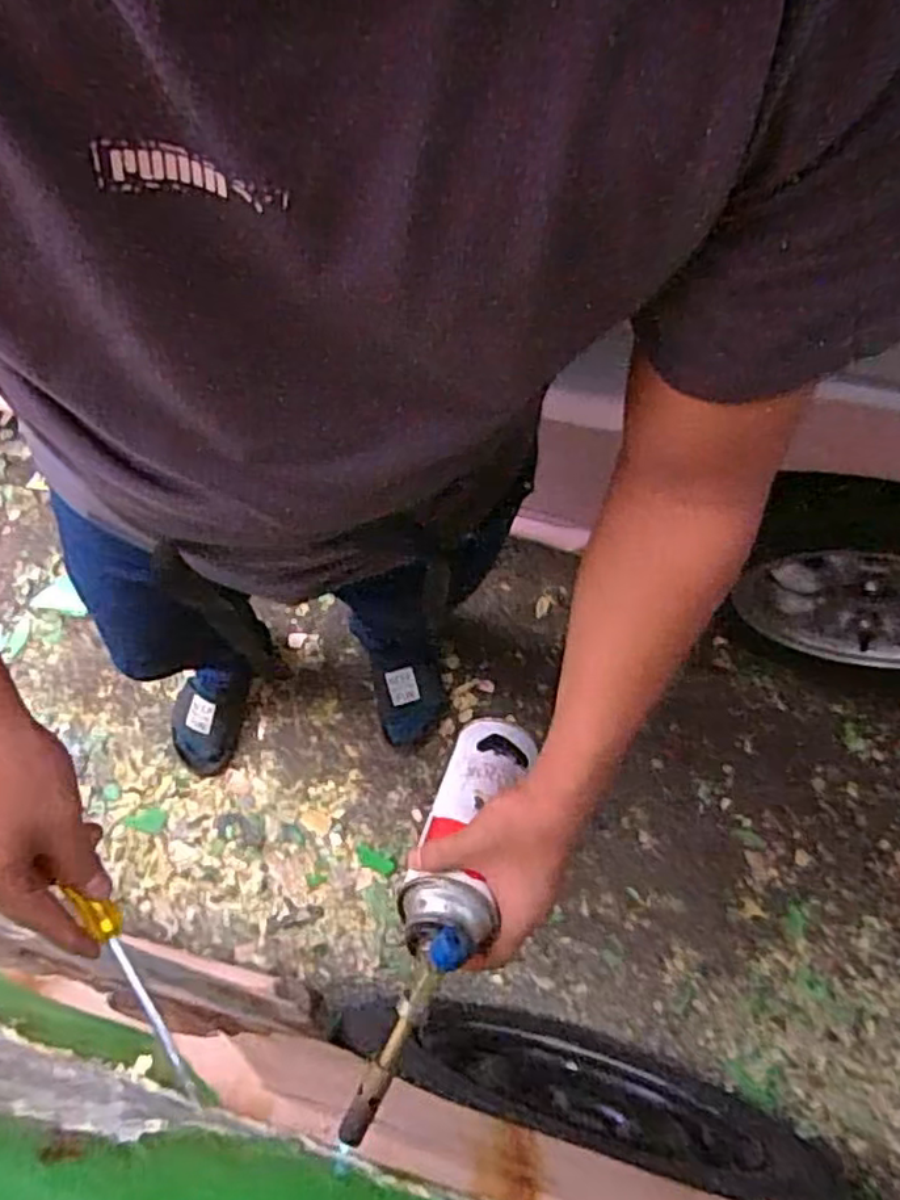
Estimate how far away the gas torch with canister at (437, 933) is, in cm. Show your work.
Edges: (470, 723), (361, 1144)
Actual span ≈ 28.0 cm
Span in the image = √((470 − 361)² + (1144 − 723)²) = 435 px
Focal length ≈ 820 px
Distance = focal length × actual span ÷ span in the image = 820 × 28.0 ÷ 435 = 52.8 cm
